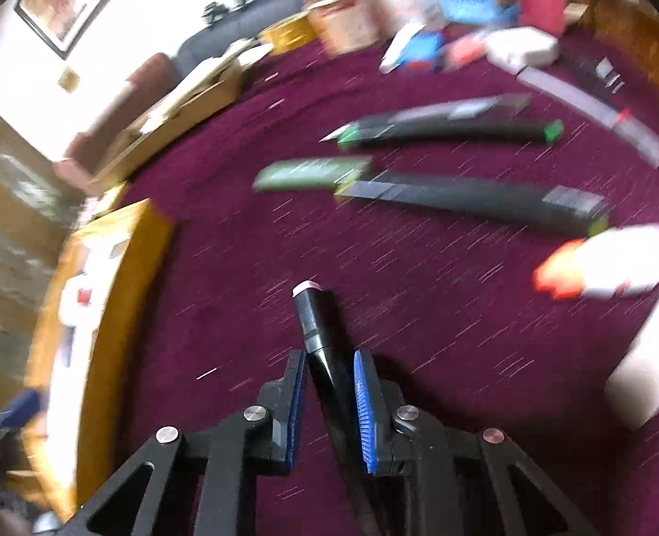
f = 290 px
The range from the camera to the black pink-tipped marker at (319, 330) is 130 millimetres.
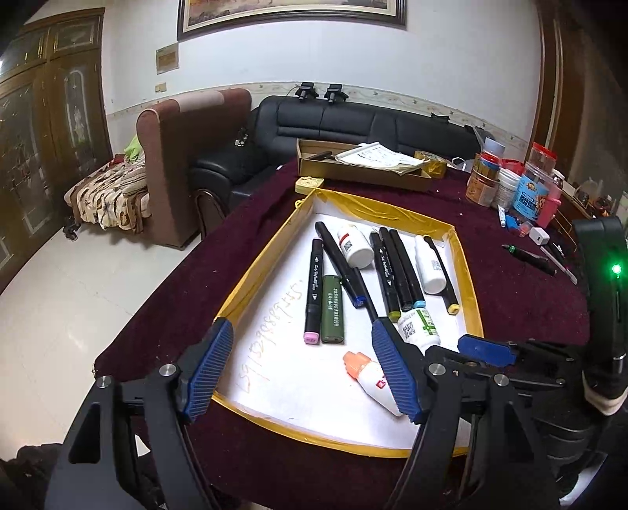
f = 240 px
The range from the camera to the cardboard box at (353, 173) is 459 millimetres.
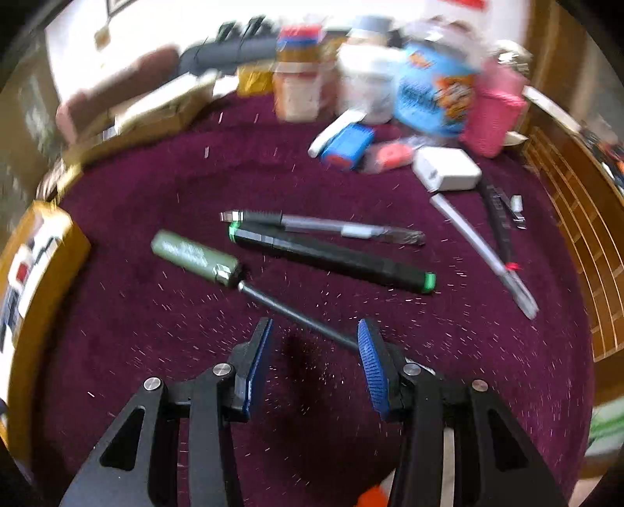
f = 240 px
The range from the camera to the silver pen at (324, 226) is 175 millimetres.
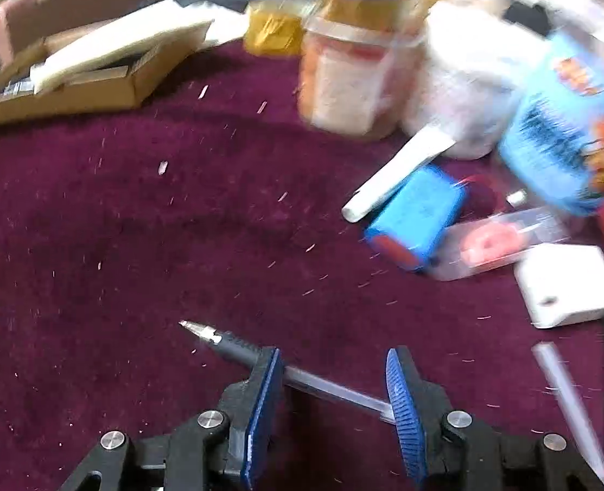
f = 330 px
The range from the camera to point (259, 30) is 322 millimetres.
